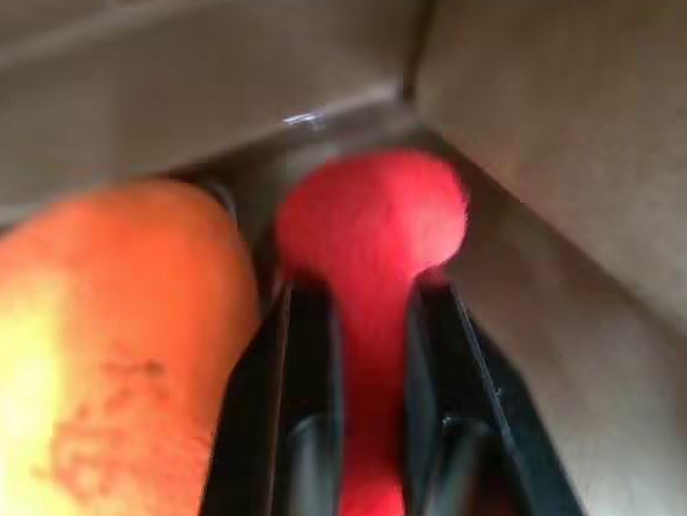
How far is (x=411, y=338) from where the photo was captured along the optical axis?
0.240ft

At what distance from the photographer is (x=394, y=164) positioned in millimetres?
84

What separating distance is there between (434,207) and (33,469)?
0.279 ft

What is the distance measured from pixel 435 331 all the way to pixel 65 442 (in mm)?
69

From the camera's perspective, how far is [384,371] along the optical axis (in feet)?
0.245

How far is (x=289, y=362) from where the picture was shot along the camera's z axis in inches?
2.59

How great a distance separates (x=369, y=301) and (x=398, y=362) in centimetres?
1.0

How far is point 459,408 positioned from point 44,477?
74 millimetres

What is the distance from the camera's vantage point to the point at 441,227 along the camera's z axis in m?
0.081

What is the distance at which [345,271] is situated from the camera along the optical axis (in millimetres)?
76

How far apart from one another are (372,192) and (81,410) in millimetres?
66

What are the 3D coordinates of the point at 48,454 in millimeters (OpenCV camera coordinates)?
(-53, 36, 84)

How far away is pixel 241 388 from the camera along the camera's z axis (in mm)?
65

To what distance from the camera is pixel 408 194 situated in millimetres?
80

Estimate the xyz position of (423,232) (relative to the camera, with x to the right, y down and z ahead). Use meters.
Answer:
(0.013, -0.004, 0.079)

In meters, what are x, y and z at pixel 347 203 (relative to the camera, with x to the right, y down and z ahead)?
(0.001, -0.009, 0.080)

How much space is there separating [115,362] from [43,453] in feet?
0.066

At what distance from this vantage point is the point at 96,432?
0.274 ft
